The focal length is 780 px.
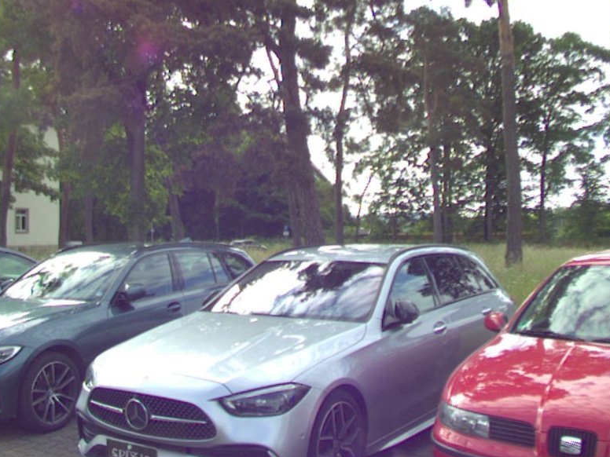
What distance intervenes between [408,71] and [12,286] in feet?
30.3

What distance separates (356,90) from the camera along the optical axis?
46.0 ft

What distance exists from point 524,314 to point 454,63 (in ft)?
163

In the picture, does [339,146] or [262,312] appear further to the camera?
[339,146]

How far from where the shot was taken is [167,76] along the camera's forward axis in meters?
28.0

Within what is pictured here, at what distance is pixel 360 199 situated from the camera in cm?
5717

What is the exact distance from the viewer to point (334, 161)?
15.8m

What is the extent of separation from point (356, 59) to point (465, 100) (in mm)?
39307

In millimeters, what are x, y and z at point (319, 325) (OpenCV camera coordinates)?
(80, 615, 5179)

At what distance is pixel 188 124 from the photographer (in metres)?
25.8

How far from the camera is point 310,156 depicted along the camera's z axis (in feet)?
52.7

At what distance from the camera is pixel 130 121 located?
38.4ft

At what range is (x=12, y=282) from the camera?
767cm

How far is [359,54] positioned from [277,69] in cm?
147

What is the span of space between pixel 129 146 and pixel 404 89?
1502cm

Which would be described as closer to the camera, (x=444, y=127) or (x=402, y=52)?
(x=402, y=52)

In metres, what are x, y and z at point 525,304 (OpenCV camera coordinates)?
(1.39, 0.47, 5.25)

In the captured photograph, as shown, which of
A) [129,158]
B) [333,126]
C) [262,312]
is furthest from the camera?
[129,158]

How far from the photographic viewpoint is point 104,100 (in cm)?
1116

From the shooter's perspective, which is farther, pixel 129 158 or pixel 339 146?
pixel 129 158

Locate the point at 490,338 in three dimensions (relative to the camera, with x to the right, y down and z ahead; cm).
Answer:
(108, 63, 484)

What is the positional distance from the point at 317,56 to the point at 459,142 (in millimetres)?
38650

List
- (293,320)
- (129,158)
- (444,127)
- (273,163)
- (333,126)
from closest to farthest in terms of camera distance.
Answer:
(293,320)
(273,163)
(333,126)
(129,158)
(444,127)
